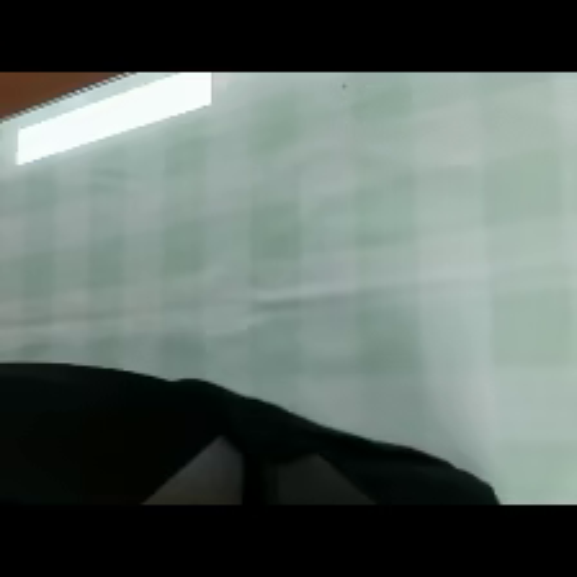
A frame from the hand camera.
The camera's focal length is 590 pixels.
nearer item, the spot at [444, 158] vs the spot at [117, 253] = spot at [444, 158]
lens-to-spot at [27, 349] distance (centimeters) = 52.9
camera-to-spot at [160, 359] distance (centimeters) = 45.6
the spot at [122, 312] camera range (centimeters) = 47.9
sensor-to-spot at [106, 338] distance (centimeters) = 48.5
